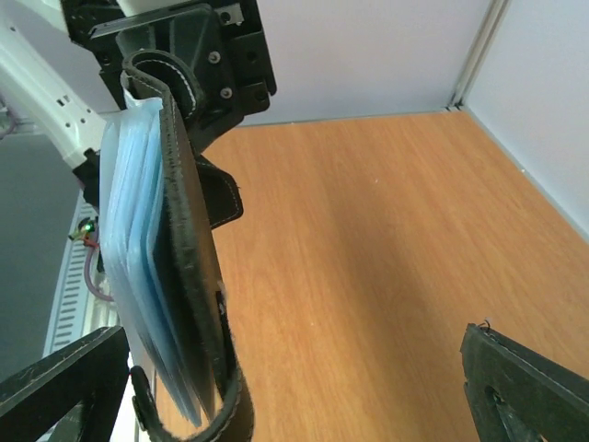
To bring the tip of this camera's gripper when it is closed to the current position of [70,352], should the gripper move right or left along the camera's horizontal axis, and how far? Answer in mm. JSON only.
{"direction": "left", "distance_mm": 47}

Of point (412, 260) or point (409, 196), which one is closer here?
point (412, 260)

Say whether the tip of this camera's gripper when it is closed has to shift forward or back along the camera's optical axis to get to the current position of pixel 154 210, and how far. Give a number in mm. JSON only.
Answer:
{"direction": "back", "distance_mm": 20}

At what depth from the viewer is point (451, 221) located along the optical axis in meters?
0.624

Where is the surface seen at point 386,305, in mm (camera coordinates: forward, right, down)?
(509, 133, 122)

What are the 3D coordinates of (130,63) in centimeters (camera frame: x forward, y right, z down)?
(12.9, -5.8, -5.6)

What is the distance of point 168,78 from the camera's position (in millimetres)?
146

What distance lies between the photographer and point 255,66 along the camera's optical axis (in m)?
0.220

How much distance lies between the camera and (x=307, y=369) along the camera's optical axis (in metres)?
0.445

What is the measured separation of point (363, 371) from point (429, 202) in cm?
34.0

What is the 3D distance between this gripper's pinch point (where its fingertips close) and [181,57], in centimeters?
15.0

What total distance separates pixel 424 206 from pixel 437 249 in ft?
0.304

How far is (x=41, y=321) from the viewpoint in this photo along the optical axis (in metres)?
0.460

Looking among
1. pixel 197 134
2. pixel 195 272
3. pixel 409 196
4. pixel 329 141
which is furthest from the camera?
pixel 329 141

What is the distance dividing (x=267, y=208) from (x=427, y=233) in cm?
27.1

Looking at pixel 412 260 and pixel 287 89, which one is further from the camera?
pixel 287 89

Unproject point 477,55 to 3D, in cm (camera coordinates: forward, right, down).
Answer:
(82.3, 42.6, -37.3)

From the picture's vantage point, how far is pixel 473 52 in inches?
32.46

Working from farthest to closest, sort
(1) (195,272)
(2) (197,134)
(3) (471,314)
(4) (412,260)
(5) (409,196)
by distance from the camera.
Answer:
(5) (409,196), (4) (412,260), (3) (471,314), (2) (197,134), (1) (195,272)

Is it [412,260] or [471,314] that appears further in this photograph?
[412,260]

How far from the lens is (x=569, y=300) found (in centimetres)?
53.2

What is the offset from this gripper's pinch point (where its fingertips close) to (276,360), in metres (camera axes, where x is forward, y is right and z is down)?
(0.355, -0.020, 0.143)

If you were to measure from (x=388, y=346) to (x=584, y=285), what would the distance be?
34.1cm

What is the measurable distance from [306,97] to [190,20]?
67.2cm

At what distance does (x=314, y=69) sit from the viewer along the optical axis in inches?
30.77

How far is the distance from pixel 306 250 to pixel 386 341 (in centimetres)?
17.4

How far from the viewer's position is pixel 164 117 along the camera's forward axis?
0.316 feet
